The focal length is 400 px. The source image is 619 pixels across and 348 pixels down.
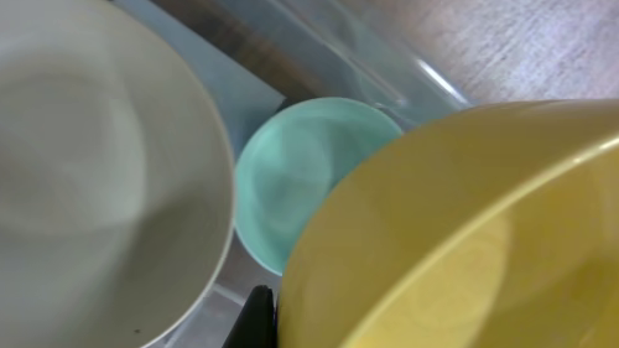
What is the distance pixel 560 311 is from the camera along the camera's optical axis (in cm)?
13.6

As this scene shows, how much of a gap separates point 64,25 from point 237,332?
0.643 ft

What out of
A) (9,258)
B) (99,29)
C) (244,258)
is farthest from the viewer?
(244,258)

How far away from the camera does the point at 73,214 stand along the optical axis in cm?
24.1

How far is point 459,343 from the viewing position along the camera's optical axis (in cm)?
13.9

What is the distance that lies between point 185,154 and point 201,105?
0.04 metres

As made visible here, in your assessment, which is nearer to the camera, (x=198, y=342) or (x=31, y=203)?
(x=31, y=203)

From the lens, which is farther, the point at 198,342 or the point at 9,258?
the point at 198,342

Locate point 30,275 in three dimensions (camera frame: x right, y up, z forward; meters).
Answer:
(-0.171, -0.062, 0.235)

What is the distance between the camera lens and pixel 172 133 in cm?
23.0

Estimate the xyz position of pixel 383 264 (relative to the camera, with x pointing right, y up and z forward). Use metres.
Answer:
(0.011, -0.014, 0.063)

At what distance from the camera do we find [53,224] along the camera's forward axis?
0.24 metres

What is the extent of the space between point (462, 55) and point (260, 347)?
0.29 meters

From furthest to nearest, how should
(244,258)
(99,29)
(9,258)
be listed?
(244,258), (9,258), (99,29)

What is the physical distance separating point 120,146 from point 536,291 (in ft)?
0.72

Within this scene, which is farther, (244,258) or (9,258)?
(244,258)

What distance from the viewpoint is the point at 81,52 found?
0.21 m

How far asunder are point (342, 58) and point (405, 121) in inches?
2.72

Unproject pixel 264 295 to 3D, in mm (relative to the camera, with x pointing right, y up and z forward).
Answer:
(-10, -26, 87)

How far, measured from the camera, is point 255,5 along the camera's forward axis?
261mm

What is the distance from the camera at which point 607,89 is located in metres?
0.34

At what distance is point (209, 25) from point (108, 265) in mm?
168

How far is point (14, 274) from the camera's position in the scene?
0.23 meters
